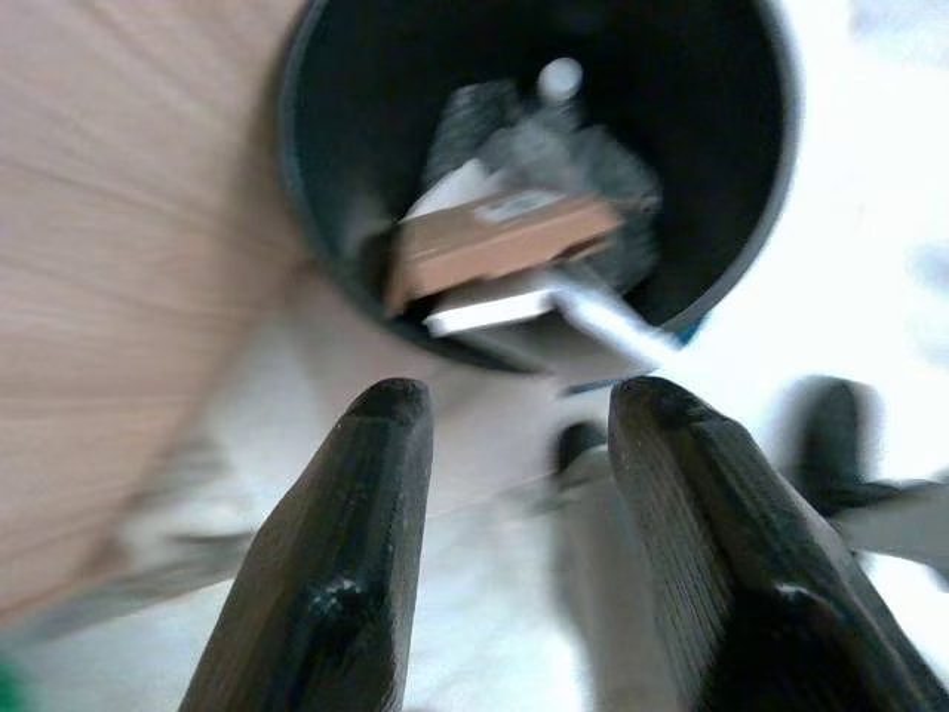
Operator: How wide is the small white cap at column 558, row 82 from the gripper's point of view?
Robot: About 3.3cm across.
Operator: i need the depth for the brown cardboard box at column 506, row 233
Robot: Estimated at 32.0cm.
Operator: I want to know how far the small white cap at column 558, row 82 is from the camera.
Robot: Somewhere near 47.2cm.
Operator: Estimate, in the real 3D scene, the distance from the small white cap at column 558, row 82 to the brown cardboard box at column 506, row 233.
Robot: Looks like 21.9cm.
